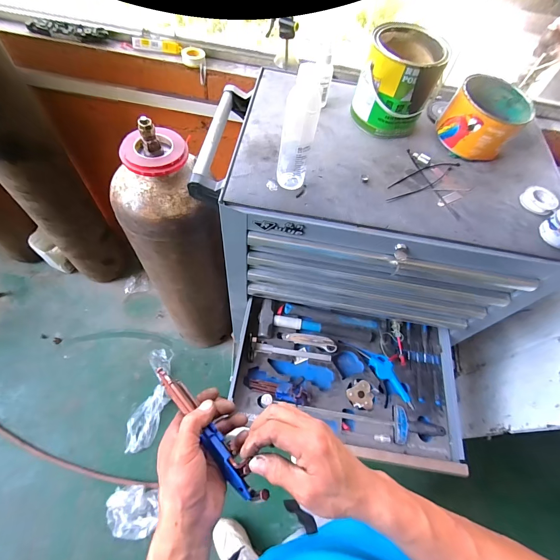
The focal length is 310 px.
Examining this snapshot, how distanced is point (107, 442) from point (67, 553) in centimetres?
37.1

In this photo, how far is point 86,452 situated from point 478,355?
169.2 centimetres

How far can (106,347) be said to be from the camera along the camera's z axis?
1.475m

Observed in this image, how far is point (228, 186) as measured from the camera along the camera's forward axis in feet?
1.994

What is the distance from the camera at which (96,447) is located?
1.281m

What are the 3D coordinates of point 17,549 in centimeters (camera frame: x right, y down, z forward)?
(-95.1, 97.9, 113.9)

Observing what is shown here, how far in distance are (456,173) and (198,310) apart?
88.7cm

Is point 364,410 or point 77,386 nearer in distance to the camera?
point 364,410

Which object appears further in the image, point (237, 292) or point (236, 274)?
point (237, 292)

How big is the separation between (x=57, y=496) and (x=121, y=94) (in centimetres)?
149.1

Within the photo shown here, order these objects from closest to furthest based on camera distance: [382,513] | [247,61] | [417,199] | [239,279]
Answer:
1. [382,513]
2. [417,199]
3. [239,279]
4. [247,61]

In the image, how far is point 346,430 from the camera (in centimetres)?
81.8

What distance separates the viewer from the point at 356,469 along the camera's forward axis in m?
0.318

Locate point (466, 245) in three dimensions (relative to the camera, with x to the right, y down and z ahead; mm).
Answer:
(341, -62, 574)

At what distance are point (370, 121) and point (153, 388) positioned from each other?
1.309m

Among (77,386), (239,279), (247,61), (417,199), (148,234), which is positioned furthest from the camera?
(77,386)

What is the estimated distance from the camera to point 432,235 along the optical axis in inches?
23.12

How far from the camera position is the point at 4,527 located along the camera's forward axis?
1161mm

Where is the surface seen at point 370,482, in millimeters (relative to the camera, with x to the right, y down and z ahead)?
(90, 202, 312)

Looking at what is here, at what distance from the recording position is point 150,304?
1.590 meters

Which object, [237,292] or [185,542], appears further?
[237,292]

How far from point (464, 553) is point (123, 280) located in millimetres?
1715

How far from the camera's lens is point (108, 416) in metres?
1.319
